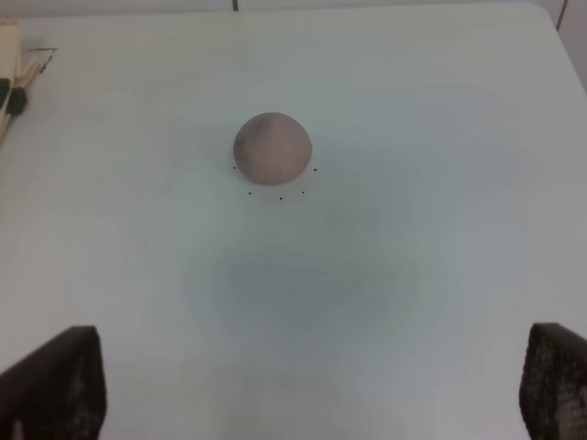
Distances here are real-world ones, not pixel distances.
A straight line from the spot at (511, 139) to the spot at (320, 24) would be 29.1 cm long.
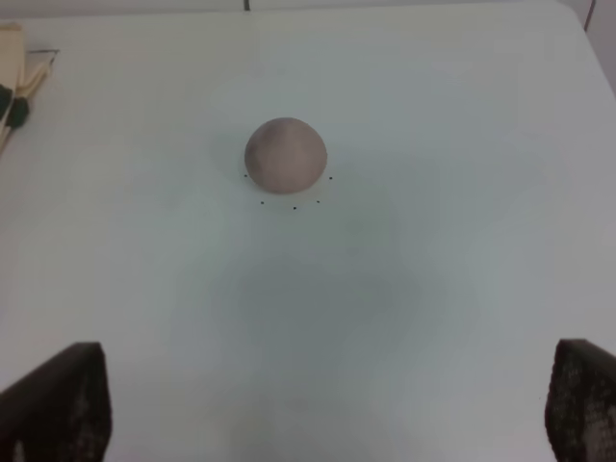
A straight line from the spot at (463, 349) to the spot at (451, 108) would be 27.1 cm long.
